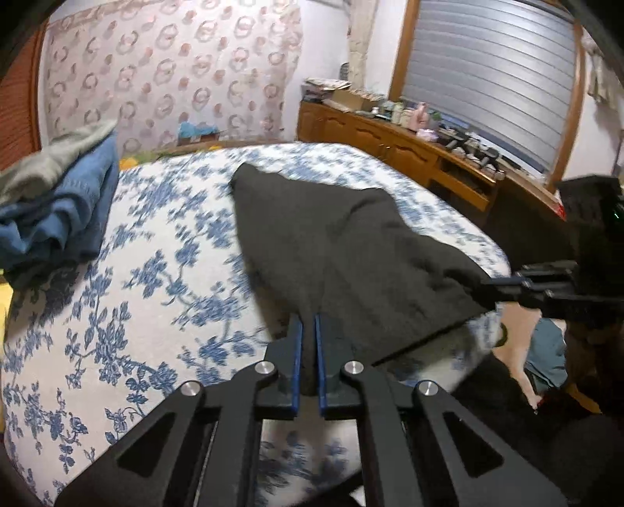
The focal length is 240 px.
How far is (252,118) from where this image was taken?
183.4 centimetres

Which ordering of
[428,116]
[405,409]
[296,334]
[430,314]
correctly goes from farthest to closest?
[428,116], [430,314], [296,334], [405,409]

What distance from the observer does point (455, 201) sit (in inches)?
48.30

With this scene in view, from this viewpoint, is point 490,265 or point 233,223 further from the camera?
point 490,265

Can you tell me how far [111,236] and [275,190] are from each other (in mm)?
198

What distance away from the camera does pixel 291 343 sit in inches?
3.69

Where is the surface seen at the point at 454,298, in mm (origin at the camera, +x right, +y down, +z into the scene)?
(117, 32, 169)

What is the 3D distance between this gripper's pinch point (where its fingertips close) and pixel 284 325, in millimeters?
42

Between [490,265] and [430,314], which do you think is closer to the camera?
[430,314]

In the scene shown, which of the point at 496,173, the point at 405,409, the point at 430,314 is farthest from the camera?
the point at 496,173

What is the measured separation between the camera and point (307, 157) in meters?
0.435

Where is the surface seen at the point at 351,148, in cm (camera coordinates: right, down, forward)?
(10.3, -27.6, 54.6)

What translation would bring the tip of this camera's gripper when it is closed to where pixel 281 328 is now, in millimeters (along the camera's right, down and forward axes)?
(-20, 14, 33)

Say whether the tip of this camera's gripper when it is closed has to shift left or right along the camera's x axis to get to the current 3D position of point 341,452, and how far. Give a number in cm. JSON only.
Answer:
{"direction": "right", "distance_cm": 1.8}

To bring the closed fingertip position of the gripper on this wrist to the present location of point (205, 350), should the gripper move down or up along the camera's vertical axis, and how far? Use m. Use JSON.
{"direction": "down", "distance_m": 0.025}

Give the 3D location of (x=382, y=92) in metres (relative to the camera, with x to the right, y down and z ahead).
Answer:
(0.628, -1.454, 1.652)

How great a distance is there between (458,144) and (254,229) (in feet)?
4.898

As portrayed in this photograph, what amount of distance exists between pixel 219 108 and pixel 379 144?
134.9 centimetres

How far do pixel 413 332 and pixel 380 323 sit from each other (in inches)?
0.96

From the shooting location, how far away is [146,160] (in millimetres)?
993

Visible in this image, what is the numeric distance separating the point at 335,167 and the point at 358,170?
48 millimetres

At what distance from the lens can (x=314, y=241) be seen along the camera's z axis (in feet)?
0.670

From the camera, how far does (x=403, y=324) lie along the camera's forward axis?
15.5 centimetres

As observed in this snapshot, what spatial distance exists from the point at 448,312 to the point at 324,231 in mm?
128

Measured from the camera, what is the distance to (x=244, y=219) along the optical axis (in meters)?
0.229

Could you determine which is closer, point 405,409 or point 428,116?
point 405,409

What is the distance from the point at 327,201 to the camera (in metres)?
0.261
